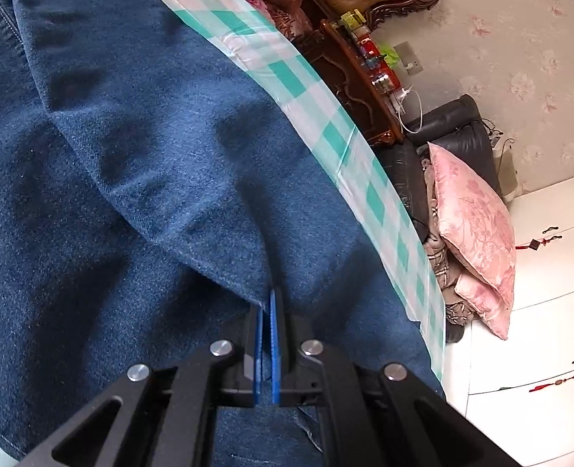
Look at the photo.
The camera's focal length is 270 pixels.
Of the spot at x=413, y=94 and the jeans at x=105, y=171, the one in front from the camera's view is the jeans at x=105, y=171.
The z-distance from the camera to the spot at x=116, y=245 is 13.5 cm.
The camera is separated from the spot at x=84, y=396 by 9.2 cm.
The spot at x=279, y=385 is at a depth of 7.1 cm.
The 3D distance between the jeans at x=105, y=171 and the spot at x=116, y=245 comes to 4.5 cm.
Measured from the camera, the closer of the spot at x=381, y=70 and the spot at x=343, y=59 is the spot at x=343, y=59.
